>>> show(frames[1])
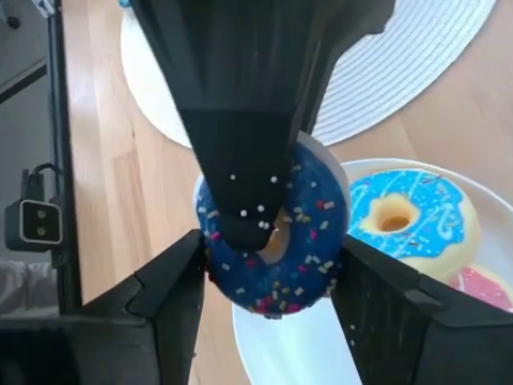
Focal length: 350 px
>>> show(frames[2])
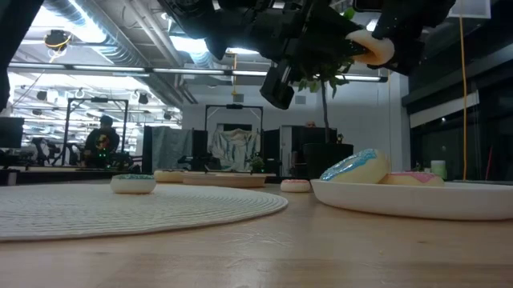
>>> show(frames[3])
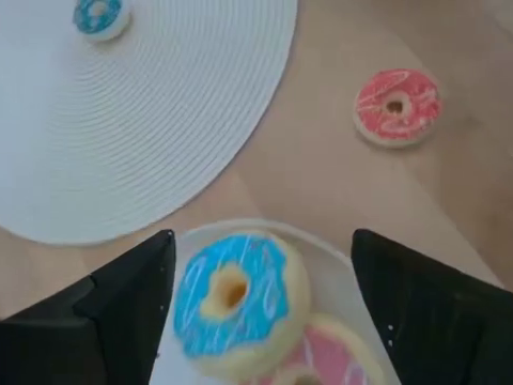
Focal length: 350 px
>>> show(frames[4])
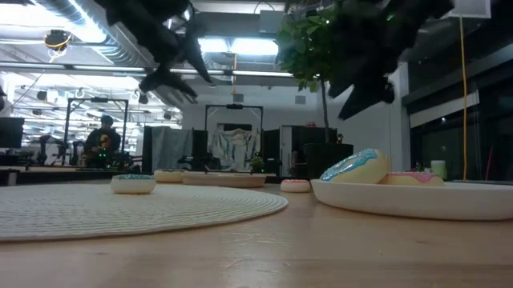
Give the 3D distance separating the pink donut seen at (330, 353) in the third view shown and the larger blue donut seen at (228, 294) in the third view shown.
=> 0.061 m
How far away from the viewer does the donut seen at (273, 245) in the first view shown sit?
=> 0.090 m
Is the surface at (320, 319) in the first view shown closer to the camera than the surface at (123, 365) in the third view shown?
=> no
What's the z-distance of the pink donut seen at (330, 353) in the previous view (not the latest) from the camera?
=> 0.181 m
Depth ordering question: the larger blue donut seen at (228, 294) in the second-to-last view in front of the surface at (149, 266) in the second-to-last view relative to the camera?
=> no
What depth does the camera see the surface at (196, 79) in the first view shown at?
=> 0.078 m
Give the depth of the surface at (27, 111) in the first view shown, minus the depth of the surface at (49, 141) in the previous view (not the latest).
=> 1.546 m
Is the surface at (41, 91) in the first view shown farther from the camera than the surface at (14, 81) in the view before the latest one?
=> yes
